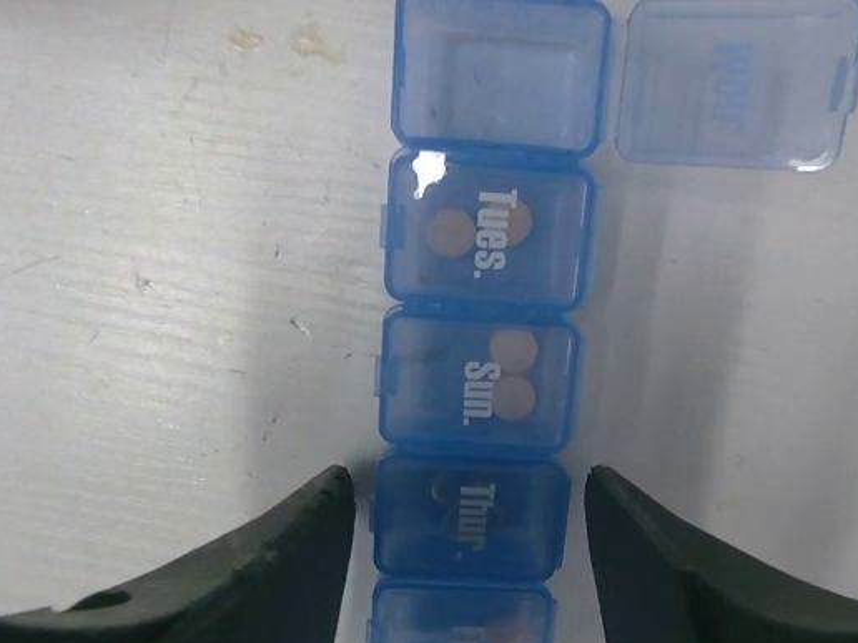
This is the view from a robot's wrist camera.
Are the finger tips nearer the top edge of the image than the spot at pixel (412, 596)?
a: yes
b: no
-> a: yes
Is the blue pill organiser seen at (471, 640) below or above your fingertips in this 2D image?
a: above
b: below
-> b: below
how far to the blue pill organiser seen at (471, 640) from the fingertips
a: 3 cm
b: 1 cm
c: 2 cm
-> a: 3 cm
